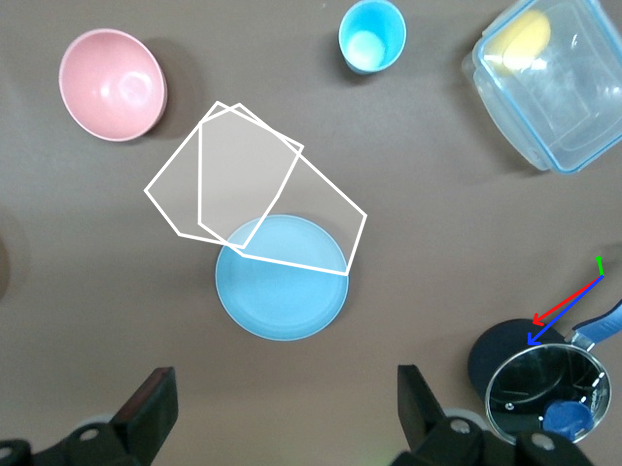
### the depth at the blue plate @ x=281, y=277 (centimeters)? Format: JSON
{"estimate_cm": 59.1}

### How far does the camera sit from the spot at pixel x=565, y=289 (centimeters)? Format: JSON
{"estimate_cm": 58.3}

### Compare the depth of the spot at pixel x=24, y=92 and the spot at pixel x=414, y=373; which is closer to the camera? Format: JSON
{"estimate": "spot at pixel x=414, y=373"}

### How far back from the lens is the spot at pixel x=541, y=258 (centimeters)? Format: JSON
{"estimate_cm": 57.3}

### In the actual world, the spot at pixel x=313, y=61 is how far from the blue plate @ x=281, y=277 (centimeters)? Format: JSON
{"estimate_cm": 32.0}

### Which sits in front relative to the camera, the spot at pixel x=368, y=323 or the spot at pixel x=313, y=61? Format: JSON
{"estimate": "spot at pixel x=313, y=61"}

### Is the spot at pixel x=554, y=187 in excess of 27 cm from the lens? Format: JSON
{"estimate": true}

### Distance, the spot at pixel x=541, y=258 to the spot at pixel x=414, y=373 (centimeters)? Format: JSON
{"estimate_cm": 53.6}

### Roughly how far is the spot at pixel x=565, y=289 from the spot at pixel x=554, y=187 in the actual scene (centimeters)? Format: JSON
{"estimate_cm": 16.4}

